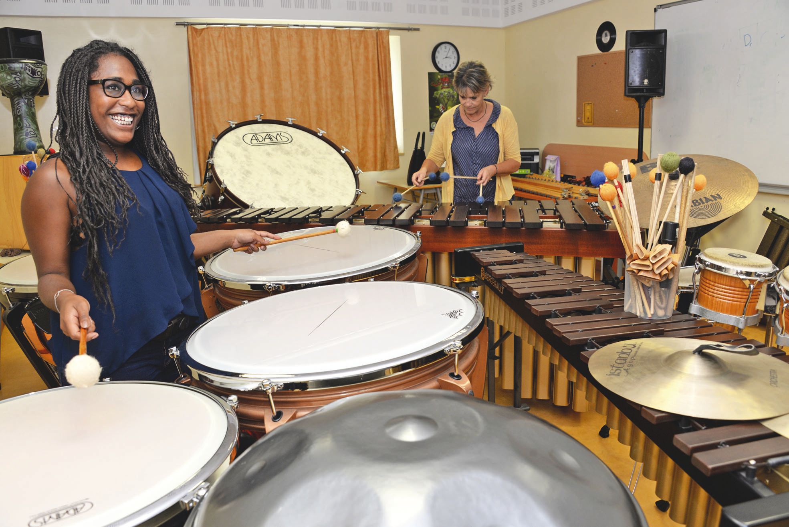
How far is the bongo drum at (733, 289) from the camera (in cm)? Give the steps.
Edges: (699, 253), (772, 279)
True size ≈ 26.8 cm
Size in the image = √((772 − 699)² + (279 − 253)²) = 77 px
Focal length ≈ 540 px
Distance from the camera = focal length × true size / size in the image = 540 × 26.8 / 77 = 187.9 cm
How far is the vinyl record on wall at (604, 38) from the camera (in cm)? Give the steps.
Edges: (606, 21), (606, 52)
True size ≈ 28.8 cm
Size in the image = 52 − 21 = 31 px
Distance from the camera = focal length × true size / size in the image = 540 × 28.8 / 31 = 501.7 cm
